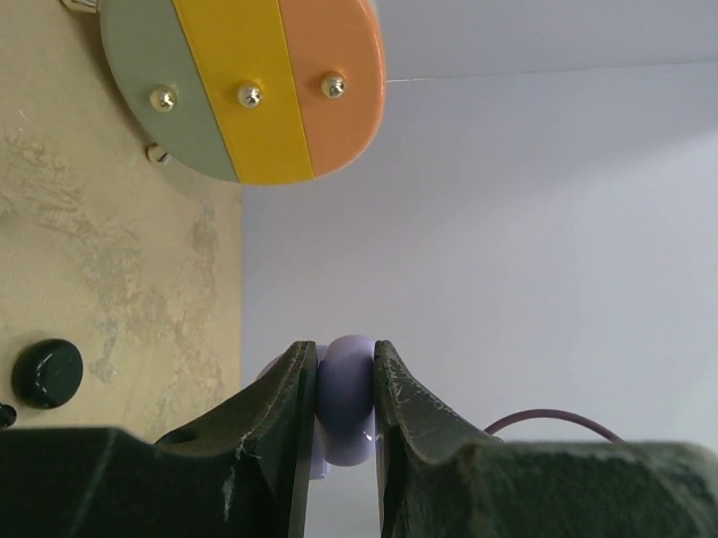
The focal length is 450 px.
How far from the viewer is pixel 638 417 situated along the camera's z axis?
70.8 centimetres

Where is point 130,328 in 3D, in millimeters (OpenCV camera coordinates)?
(-221, 58, 431)

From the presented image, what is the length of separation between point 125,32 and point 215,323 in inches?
15.26

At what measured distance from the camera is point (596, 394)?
0.716m

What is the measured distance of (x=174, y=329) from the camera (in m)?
0.517

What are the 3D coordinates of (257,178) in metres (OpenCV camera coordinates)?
(-0.107, -0.095, 0.473)

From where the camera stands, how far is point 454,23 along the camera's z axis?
2.196 ft

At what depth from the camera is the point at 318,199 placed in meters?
0.786

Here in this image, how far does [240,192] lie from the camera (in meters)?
0.767

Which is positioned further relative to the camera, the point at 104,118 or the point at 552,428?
the point at 552,428

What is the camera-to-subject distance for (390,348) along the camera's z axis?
0.132m

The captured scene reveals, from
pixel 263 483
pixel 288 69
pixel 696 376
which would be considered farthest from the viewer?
pixel 696 376

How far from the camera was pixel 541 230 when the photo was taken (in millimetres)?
758

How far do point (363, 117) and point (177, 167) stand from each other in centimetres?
25.7

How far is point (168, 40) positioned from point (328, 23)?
13.0 cm

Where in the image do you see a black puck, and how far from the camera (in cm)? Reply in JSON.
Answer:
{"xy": [47, 374], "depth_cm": 30.3}

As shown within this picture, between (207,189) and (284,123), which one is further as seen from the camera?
(207,189)

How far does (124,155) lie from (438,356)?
537 mm
